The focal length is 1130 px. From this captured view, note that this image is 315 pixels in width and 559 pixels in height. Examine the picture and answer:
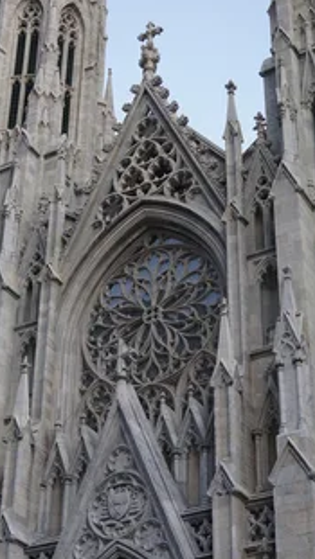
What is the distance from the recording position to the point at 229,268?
24.3 m

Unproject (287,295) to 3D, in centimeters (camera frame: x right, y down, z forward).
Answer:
(250, 31, 2183)

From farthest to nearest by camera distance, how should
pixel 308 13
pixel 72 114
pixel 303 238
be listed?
pixel 72 114
pixel 308 13
pixel 303 238

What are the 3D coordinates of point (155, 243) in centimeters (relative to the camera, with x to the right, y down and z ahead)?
(-4, -87, 2746)

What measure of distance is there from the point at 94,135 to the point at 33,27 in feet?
13.5

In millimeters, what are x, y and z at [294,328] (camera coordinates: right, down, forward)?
(2556, 909, 21163)

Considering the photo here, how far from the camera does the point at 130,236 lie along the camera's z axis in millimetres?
27533

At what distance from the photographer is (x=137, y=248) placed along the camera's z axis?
27603mm

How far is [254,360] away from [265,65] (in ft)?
27.7

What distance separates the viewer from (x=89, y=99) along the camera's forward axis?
3331cm

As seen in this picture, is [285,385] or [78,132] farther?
[78,132]

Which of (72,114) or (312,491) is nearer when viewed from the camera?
(312,491)

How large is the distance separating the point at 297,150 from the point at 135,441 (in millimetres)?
7272

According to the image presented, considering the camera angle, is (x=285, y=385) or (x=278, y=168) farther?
(x=278, y=168)

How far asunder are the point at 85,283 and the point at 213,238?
3.49 m

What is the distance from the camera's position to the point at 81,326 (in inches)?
1061

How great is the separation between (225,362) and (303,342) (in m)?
1.72

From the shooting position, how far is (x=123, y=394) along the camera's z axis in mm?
23548

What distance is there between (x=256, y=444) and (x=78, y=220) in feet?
28.6

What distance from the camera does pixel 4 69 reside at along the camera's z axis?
33.0 metres

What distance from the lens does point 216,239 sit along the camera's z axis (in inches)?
1014

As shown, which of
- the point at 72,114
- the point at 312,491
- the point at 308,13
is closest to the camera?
the point at 312,491

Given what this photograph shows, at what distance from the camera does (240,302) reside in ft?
77.5
